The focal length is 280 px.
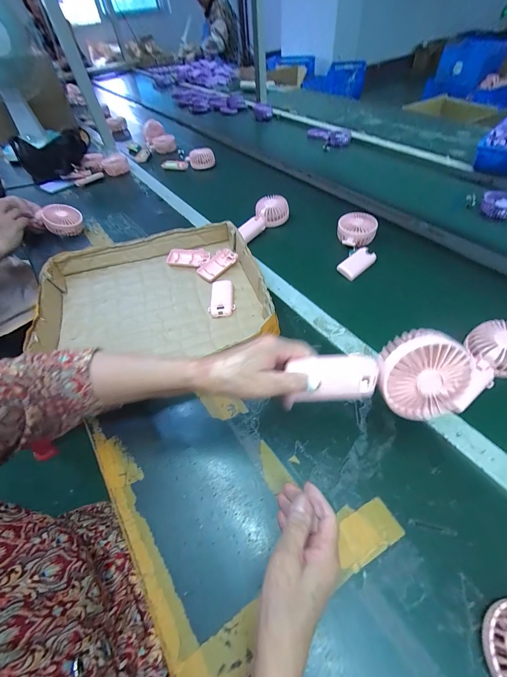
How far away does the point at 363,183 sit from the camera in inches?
41.11

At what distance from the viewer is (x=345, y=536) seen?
31.3cm

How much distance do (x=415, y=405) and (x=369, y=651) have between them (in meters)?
0.24

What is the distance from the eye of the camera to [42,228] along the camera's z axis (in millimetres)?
774

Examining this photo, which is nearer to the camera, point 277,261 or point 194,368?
point 194,368

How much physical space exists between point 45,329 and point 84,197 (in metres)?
0.71

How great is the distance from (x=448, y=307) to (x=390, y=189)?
574 mm

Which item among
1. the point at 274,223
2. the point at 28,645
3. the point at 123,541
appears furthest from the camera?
the point at 274,223

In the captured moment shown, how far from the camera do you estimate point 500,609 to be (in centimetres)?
25.4

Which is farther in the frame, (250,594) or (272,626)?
(250,594)

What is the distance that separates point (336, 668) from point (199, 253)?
680mm

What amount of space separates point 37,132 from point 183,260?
1.25 metres

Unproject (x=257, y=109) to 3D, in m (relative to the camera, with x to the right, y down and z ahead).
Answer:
(0.024, -1.238, 1.514)

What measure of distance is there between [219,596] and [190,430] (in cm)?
19.1

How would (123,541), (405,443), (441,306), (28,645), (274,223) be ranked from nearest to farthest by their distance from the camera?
(28,645), (123,541), (405,443), (441,306), (274,223)

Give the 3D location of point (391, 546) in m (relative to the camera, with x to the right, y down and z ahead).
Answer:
(0.157, 0.235, 0.304)

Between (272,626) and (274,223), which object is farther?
(274,223)

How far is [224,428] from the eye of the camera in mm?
407

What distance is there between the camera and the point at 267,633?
203 mm

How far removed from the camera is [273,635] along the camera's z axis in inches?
7.92

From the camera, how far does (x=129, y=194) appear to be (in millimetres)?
977

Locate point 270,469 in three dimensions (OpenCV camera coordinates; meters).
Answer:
(0.023, 0.175, 0.364)

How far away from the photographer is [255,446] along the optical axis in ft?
1.26
